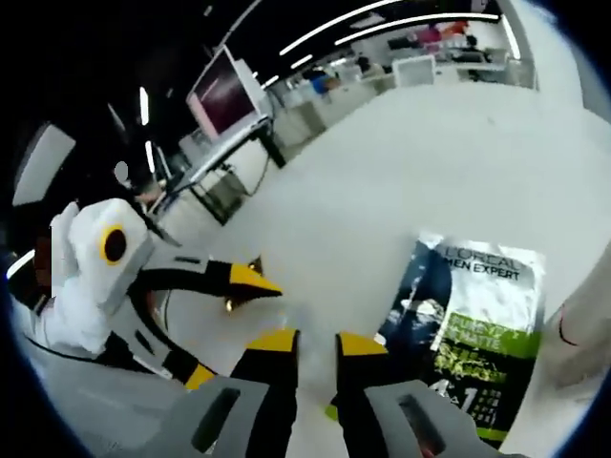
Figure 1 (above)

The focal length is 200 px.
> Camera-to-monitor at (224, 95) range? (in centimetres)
42.0 centimeters
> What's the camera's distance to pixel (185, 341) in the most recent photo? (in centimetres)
20.6 centimeters
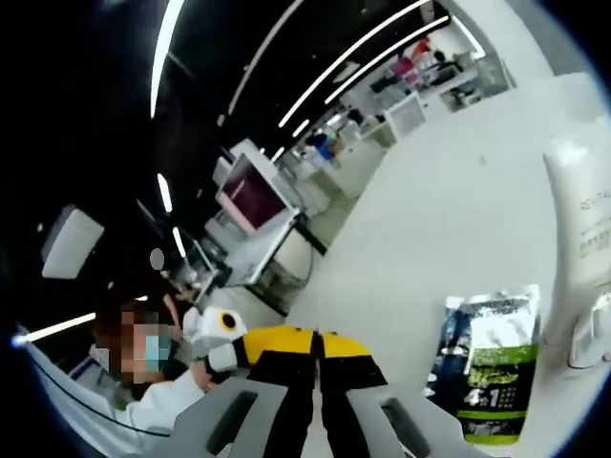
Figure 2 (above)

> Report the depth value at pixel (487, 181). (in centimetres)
26.6 centimeters
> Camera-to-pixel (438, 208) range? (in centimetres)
33.8 centimeters
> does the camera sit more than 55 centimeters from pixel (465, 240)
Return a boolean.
false
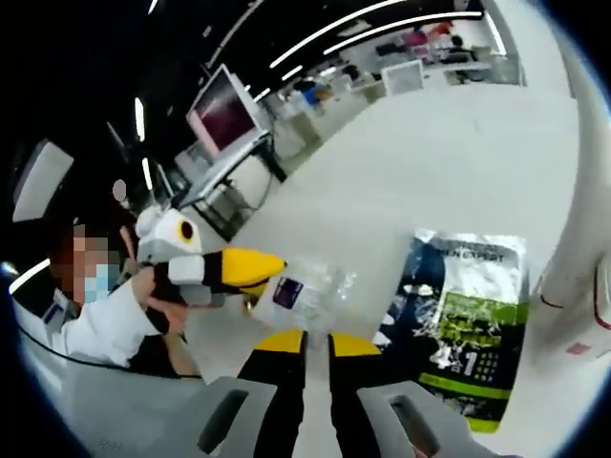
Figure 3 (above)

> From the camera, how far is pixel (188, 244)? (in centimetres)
19.5 centimeters
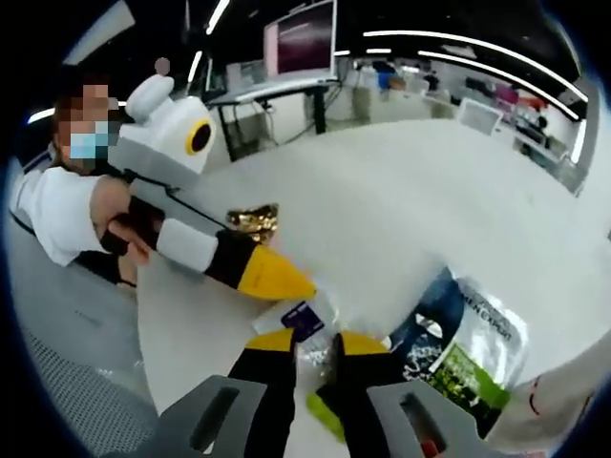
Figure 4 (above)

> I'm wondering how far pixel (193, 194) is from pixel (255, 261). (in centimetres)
25.4 centimeters
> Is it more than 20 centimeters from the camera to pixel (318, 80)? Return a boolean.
true
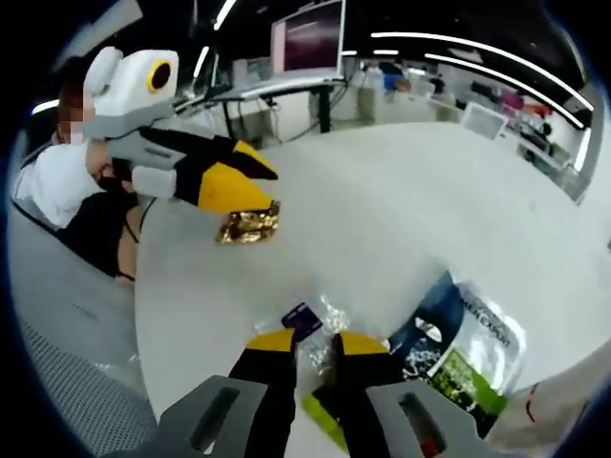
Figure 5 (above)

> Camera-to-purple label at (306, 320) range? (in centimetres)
12.8 centimeters
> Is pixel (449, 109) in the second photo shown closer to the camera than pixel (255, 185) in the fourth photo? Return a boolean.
false
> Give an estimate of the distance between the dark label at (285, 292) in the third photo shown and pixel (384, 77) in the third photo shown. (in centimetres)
165.1 centimeters
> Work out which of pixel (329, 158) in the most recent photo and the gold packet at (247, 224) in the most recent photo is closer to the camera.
the gold packet at (247, 224) in the most recent photo
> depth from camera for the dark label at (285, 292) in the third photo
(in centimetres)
14.1 centimeters
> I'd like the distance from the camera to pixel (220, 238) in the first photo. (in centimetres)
36.1 centimeters
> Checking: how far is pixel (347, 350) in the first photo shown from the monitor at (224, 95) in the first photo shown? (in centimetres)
62.9 centimeters
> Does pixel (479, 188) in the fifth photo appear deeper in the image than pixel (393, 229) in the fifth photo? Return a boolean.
true
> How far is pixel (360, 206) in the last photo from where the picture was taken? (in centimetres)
21.6 centimeters
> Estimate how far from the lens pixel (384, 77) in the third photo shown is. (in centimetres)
109.8 centimeters
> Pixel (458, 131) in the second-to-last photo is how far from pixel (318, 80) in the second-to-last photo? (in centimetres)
54.0 centimeters
